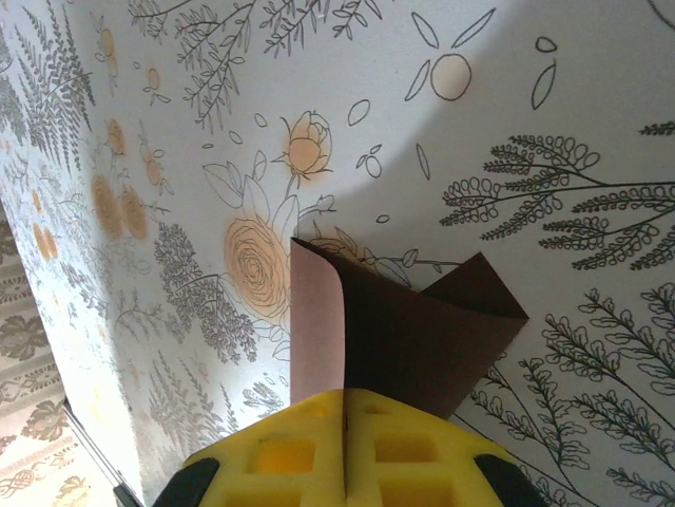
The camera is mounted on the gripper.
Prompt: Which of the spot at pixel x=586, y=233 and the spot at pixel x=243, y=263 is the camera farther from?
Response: The spot at pixel x=243, y=263

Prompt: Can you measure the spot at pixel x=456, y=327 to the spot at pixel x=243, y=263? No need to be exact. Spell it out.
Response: Nine centimetres

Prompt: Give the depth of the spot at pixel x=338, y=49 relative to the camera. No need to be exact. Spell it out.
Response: Ten centimetres

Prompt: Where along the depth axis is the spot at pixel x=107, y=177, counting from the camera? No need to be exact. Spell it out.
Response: Twenty-three centimetres

